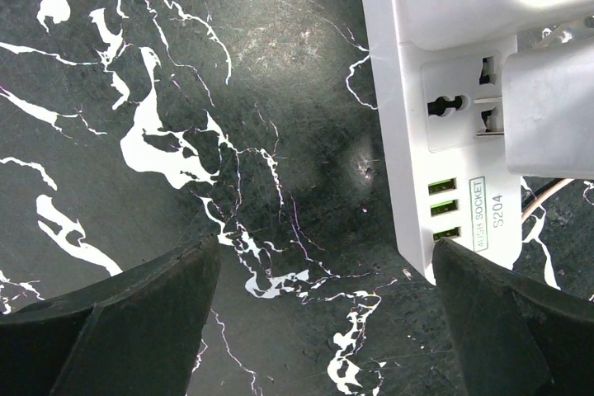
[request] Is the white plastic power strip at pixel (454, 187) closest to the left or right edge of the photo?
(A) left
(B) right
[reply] (B)
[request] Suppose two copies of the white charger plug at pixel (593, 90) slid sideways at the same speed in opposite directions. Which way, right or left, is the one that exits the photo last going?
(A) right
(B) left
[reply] (B)
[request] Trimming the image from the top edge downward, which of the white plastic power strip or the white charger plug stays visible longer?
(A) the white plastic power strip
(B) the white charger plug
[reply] (A)
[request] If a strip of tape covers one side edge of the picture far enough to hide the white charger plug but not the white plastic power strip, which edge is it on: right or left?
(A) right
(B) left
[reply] (A)
